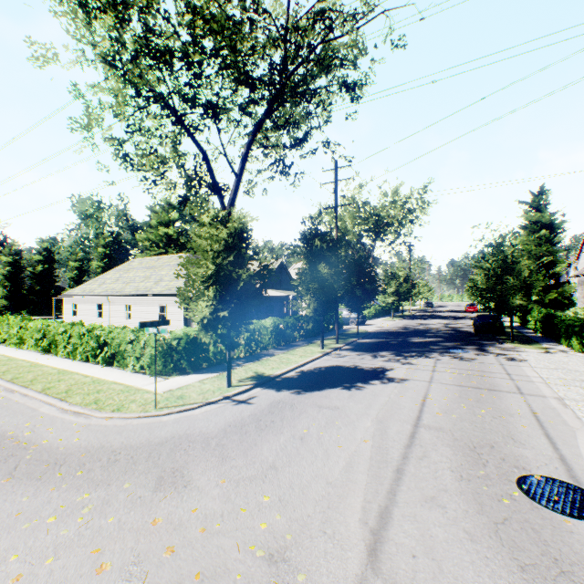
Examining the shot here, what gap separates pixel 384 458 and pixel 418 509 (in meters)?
1.39

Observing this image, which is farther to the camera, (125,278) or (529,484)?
(125,278)

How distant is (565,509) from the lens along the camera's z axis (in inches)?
173

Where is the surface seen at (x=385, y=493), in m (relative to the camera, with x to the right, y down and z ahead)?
(1.53, 3.29, 4.78)

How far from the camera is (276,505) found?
4.53 metres

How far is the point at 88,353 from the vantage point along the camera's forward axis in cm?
1373

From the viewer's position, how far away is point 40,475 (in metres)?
5.30

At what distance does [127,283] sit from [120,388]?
23231mm

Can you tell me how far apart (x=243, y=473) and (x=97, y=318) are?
32.1m

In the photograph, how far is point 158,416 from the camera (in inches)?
310

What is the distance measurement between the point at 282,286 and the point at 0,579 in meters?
35.0

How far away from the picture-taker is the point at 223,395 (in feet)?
30.4

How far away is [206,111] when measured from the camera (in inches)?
764

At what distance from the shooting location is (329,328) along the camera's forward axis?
26734 millimetres

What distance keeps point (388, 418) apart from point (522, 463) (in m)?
2.81

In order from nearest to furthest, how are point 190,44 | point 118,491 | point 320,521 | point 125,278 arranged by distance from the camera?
point 320,521 < point 118,491 < point 190,44 < point 125,278

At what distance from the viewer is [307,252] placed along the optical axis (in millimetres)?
16797

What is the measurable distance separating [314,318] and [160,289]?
46.2 feet

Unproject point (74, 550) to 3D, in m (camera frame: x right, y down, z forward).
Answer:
(-2.78, 3.31, 3.73)

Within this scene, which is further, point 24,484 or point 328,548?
point 24,484

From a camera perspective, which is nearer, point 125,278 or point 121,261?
point 125,278

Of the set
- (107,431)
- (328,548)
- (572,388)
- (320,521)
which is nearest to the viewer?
(328,548)

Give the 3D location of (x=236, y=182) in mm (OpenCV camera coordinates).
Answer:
(-3427, -6825, 18125)
